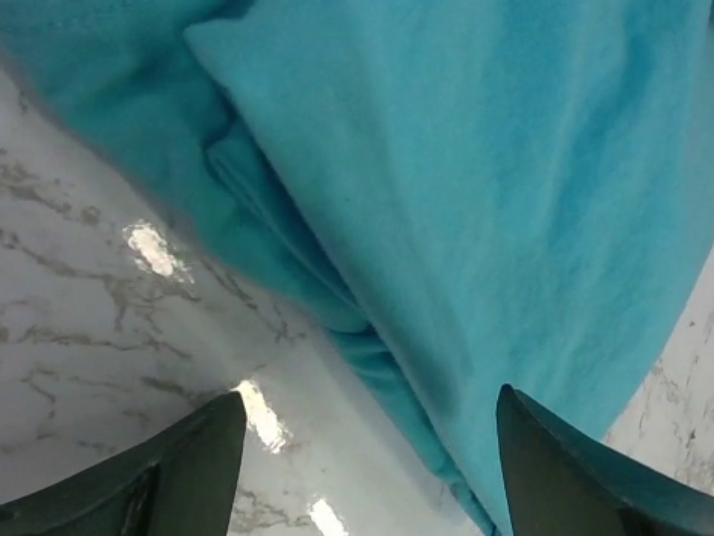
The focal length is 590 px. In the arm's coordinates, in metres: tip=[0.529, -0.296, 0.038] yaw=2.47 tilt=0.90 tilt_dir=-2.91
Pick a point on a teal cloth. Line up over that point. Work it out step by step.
Teal cloth: pixel (476, 162)
Where the gripper would land: (314, 381)
Offset right in the picture ≈ 0.026 m
Offset up in the picture ≈ 0.059 m
Picture right, in the arm's axes = (cos(yaw), sin(yaw)) = (cos(2.47), sin(2.47)) = (-0.783, 0.622)
Picture up, in the arm's axes = (-sin(yaw), cos(yaw)) = (-0.622, -0.783)
Move = offset right × picture right + offset up × picture up = 0.026 × (-0.783, 0.622) + 0.059 × (-0.622, -0.783) = (-0.057, -0.030) m
New position = tip + move = (0.529, -0.296) + (-0.057, -0.030) = (0.472, -0.326) m
Distance to move = √((-0.057)² + (-0.030)²) = 0.064 m
Lined up before moving (within 0.02 m)? 0.064 ≥ 0.02, so no
